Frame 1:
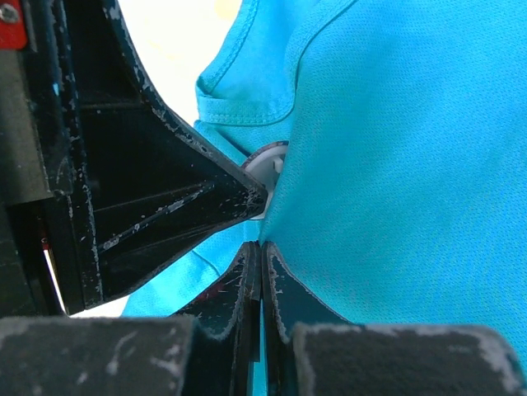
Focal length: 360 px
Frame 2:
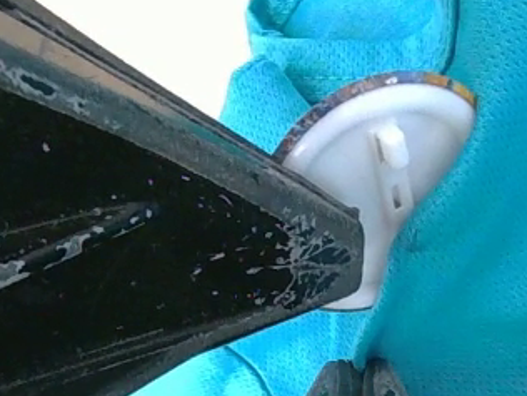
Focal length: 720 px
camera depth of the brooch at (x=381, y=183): 110 mm
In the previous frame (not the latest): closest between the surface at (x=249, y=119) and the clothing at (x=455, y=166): The clothing at (x=455, y=166)
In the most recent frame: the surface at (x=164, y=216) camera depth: 90 mm
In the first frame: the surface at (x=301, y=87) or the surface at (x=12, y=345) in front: The surface at (x=12, y=345)
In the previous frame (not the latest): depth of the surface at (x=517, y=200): 140 mm
